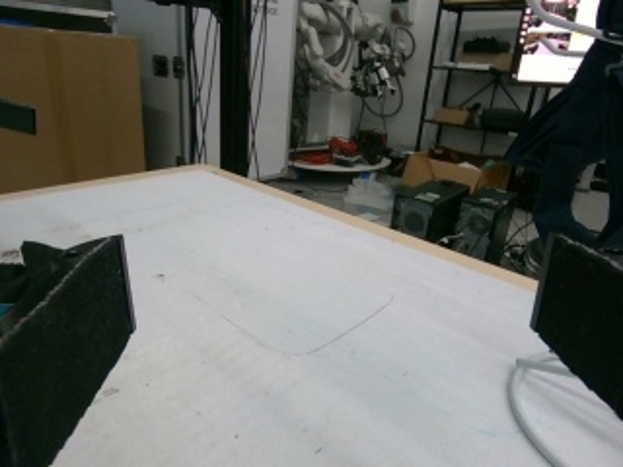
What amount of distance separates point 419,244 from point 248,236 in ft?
0.69

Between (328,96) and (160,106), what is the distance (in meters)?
1.28

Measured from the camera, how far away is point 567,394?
0.925ft

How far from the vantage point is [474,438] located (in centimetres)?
24.2

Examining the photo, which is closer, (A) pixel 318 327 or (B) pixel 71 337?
(B) pixel 71 337

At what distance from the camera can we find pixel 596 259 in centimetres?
8.0

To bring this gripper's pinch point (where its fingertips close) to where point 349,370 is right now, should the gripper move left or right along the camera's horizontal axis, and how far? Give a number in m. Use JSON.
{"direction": "right", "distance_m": 0.023}

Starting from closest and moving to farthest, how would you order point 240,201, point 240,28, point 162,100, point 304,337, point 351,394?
point 351,394 → point 304,337 → point 240,201 → point 240,28 → point 162,100

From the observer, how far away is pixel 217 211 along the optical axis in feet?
1.80

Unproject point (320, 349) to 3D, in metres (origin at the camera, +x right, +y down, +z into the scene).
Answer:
(0.006, 0.083, 0.304)

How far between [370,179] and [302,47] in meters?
0.98

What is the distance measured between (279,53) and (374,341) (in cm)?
237.4

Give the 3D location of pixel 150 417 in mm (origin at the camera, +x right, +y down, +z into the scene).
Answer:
(-91, 104, 234)

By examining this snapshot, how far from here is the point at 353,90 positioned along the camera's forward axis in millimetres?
2969

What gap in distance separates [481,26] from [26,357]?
3538mm

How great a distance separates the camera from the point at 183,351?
0.29 metres

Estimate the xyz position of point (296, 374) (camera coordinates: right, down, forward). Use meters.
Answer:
(-0.010, 0.092, 0.277)

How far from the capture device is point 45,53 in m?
1.60

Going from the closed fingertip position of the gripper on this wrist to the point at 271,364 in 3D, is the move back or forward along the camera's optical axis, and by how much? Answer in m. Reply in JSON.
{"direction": "forward", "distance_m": 0.171}

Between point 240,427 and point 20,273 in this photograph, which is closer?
point 240,427

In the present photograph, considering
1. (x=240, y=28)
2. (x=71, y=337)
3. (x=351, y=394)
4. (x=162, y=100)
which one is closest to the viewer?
(x=71, y=337)

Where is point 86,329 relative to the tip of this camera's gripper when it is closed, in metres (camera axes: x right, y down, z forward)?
(-0.041, 0.010, -0.041)

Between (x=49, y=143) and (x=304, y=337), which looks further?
(x=49, y=143)

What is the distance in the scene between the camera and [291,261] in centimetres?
43.0

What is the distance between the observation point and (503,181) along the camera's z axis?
264.0 centimetres

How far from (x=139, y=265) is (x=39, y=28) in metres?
1.89

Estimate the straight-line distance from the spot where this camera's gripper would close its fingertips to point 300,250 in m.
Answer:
0.35
